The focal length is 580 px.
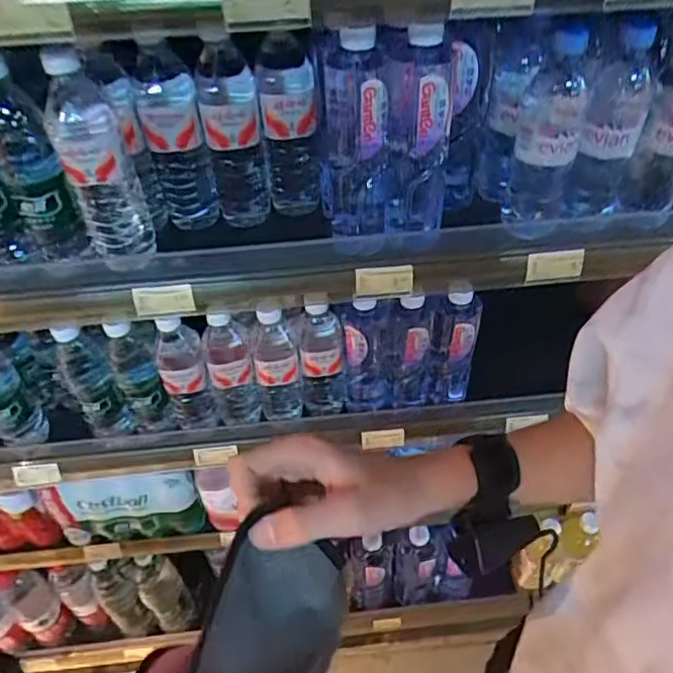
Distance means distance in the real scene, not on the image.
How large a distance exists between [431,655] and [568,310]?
0.99m

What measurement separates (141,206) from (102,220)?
0.06 metres

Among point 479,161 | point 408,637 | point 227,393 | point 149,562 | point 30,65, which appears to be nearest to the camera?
point 30,65

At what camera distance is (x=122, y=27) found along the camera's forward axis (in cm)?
46.2

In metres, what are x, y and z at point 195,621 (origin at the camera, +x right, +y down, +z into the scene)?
(-0.314, 0.636, 1.291)

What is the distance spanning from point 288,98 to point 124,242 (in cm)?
23.5

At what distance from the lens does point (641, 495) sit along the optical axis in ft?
1.10

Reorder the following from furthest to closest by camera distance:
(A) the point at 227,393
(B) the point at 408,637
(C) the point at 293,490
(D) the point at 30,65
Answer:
1. (B) the point at 408,637
2. (A) the point at 227,393
3. (D) the point at 30,65
4. (C) the point at 293,490

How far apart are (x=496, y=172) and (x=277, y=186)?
0.923 ft

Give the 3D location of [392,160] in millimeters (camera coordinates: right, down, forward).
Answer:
(58, -182, 598)

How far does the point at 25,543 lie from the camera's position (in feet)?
3.46

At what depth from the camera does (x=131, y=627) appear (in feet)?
4.09

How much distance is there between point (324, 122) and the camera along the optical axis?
604 mm

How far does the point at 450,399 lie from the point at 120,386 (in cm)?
47.7

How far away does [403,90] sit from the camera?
543 mm

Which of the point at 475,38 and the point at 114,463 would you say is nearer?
the point at 475,38

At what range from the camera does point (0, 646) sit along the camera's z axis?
4.073ft

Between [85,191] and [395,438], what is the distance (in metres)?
0.55

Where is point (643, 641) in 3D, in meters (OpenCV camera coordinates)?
(0.156, 0.155, 0.294)

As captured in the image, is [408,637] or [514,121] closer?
[514,121]

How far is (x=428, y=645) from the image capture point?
1417 millimetres

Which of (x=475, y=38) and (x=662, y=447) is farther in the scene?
(x=475, y=38)

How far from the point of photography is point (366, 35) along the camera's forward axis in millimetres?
513
